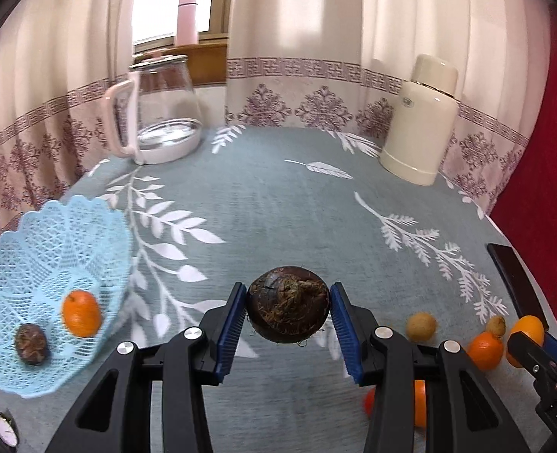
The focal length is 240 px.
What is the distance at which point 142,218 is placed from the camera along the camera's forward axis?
0.254 metres

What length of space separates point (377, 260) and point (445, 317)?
96 mm

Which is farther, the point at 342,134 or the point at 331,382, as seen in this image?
the point at 342,134

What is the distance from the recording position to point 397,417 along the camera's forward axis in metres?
0.036

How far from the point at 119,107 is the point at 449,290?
540 mm

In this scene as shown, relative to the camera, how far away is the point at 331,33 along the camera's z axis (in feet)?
1.342

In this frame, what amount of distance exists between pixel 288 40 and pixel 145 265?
0.553 m

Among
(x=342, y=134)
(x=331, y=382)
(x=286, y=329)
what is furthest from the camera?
(x=342, y=134)

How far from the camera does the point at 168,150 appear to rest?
368 millimetres

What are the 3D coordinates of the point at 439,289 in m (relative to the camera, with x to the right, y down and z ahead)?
(0.169, 0.066, 0.198)

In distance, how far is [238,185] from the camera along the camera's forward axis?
12.37 inches

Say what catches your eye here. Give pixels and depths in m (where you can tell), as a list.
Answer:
- counter (289, 216): 0.271 m
- basket (53, 255)
- brown fruit (288, 309): 0.101 m

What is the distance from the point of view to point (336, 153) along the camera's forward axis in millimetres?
422

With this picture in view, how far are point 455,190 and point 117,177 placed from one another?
0.634 m

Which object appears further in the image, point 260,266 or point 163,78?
point 163,78

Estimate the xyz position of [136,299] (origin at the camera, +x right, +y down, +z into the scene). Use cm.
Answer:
(-12.7, 6.4, 17.4)

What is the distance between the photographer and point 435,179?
15.94 inches

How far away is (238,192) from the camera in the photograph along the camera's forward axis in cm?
30.4
